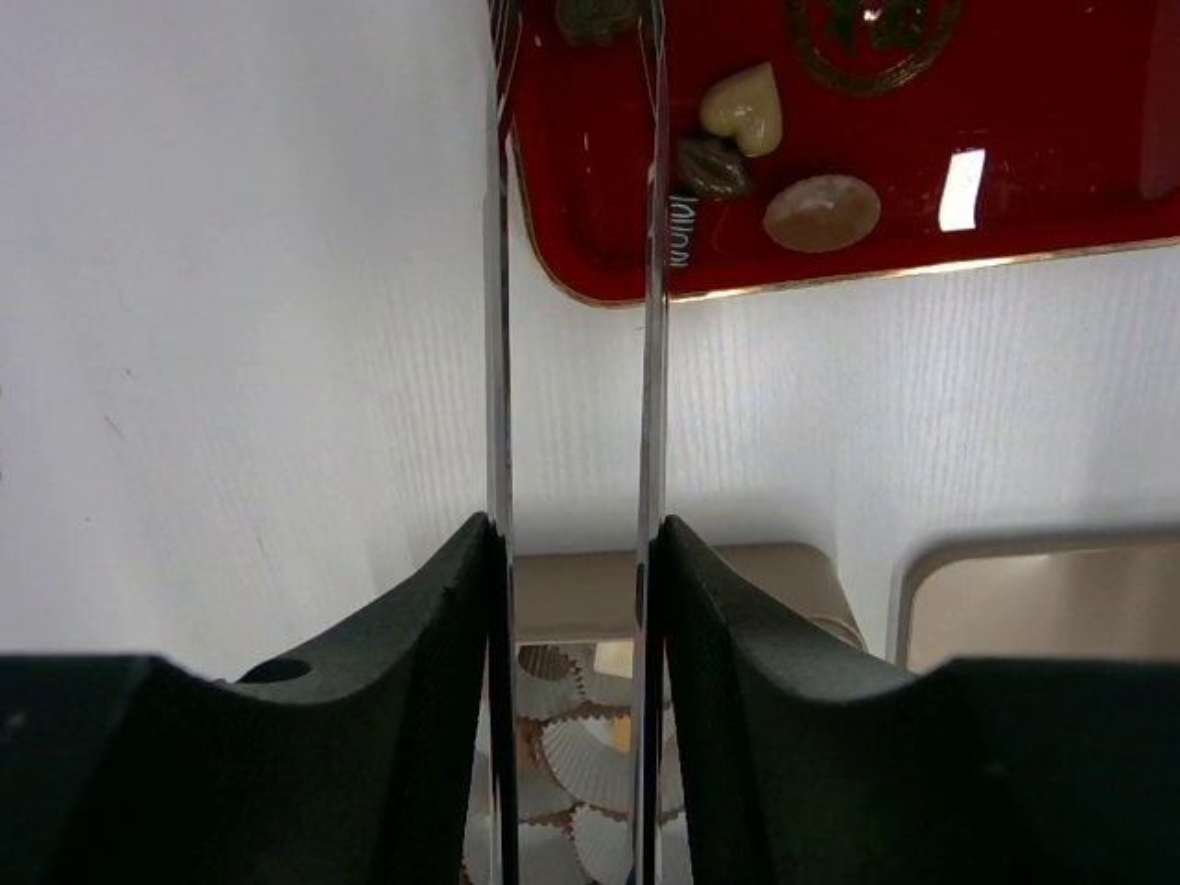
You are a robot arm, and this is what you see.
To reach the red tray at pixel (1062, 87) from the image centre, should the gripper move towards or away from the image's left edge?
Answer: Away from
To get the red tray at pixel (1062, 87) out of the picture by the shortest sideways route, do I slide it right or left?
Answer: Right
